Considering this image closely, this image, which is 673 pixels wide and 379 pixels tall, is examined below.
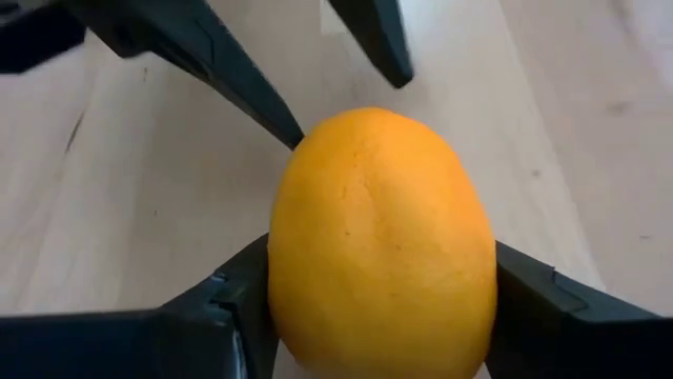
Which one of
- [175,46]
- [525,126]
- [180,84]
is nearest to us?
[175,46]

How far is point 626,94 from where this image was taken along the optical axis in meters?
0.142

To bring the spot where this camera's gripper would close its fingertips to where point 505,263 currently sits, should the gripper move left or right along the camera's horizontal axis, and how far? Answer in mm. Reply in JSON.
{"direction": "right", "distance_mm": 28}

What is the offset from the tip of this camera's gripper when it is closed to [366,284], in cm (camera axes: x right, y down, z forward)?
(-0.5, 0.0, -4.2)

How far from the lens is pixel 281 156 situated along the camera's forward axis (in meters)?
0.160

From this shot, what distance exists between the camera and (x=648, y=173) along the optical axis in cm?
12.7

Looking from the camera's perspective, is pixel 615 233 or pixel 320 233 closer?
pixel 320 233

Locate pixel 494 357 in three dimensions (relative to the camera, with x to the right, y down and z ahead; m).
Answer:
(0.038, 0.040, 0.080)

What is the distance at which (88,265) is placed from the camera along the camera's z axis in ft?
0.501

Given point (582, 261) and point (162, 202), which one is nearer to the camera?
point (582, 261)

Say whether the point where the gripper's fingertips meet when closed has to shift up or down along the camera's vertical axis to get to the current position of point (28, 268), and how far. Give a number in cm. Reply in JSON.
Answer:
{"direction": "down", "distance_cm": 1.9}

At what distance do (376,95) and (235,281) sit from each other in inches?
4.76

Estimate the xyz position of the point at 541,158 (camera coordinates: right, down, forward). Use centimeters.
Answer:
(8.3, -1.2, 13.7)

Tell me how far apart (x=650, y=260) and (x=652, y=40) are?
0.336 feet

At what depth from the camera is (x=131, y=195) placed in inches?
6.51

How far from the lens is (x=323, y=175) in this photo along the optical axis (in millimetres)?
77

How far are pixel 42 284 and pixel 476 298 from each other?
183mm

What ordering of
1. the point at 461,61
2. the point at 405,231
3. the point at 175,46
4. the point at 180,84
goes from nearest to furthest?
the point at 405,231, the point at 175,46, the point at 461,61, the point at 180,84

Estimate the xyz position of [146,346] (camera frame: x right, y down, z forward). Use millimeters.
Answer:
(-21, 18, 38)

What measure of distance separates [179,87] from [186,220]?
8.3 centimetres

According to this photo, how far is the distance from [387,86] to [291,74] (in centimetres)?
5.2

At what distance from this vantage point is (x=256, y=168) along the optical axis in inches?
6.27

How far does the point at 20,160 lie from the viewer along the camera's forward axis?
0.189 meters

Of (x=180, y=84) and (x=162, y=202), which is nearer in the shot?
(x=162, y=202)

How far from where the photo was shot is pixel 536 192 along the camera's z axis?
0.132 m

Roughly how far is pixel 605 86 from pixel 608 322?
0.444 feet

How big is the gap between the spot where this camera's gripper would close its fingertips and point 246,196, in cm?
6.9
